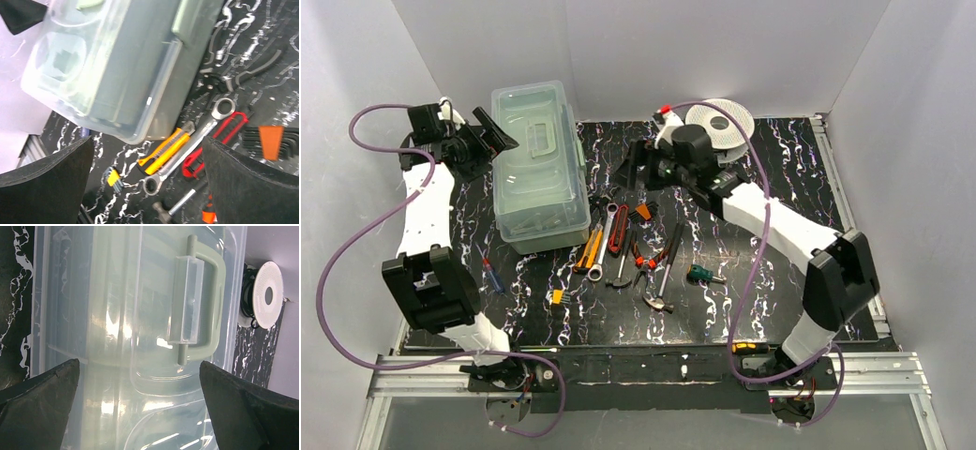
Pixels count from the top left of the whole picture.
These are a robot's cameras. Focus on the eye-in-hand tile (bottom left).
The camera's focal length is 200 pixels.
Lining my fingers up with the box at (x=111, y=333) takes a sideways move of 0.8 inches left.
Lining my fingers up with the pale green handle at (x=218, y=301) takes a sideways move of 3.3 inches right.
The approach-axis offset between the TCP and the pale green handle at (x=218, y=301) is 3.5 inches.
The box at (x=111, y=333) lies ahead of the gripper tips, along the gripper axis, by 0.8 inches.
